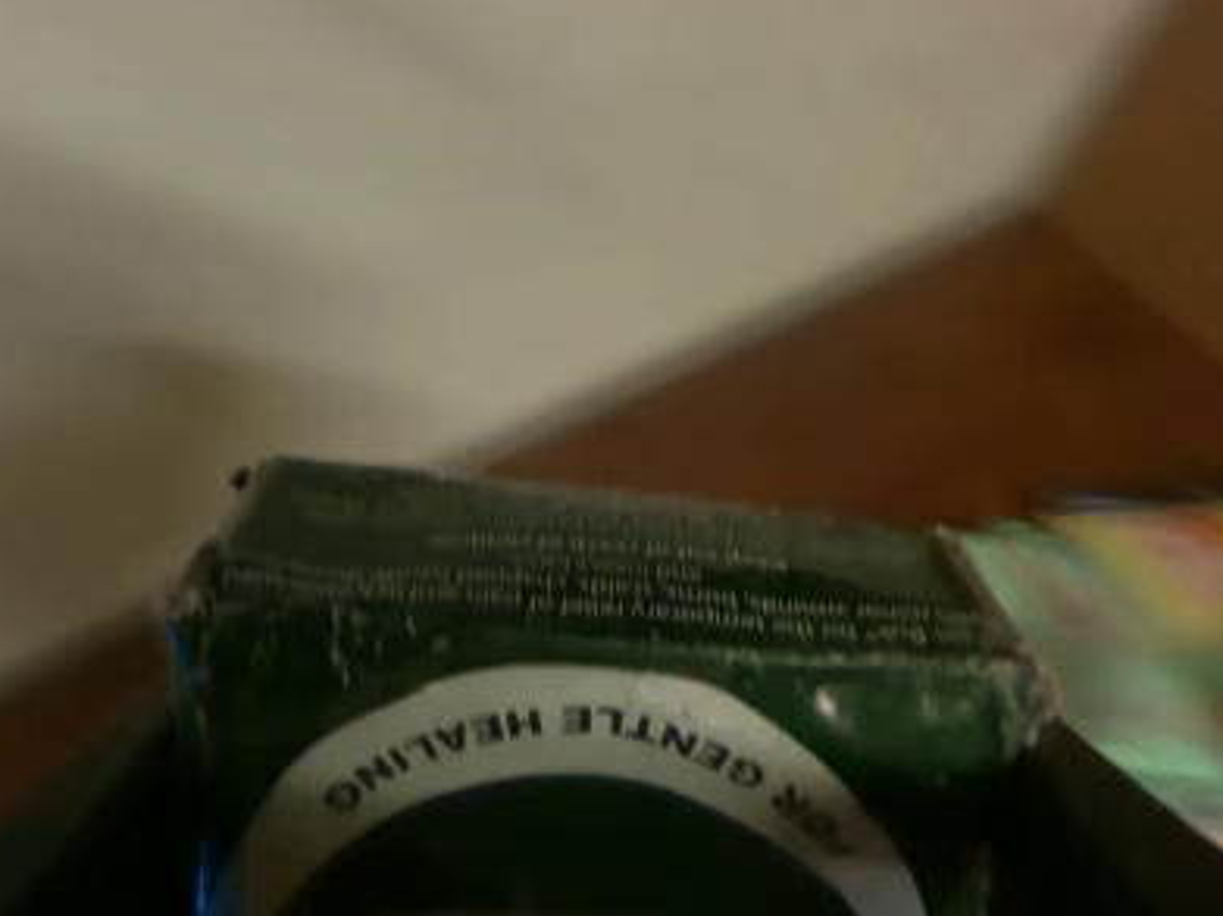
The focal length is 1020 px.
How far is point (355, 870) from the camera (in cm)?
6.9
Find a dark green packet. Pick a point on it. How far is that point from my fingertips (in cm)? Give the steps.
Where the fingertips would meet: pixel (554, 746), depth: about 9.5 cm
Dark green packet: pixel (583, 717), depth: about 6.8 cm
Forward = object depth - fingertip depth = 6.8 - 9.5 = -2.7 cm
Right of the fingertips: about 0.2 cm
Down from the fingertips: about -1.2 cm
Distance = sqrt(forward^2 + right^2 + down^2) = sqrt((-2.7)^2 + 0.2^2 + (-1.2)^2) = 3.0 cm
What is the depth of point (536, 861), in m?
0.069
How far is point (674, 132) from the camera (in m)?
0.323
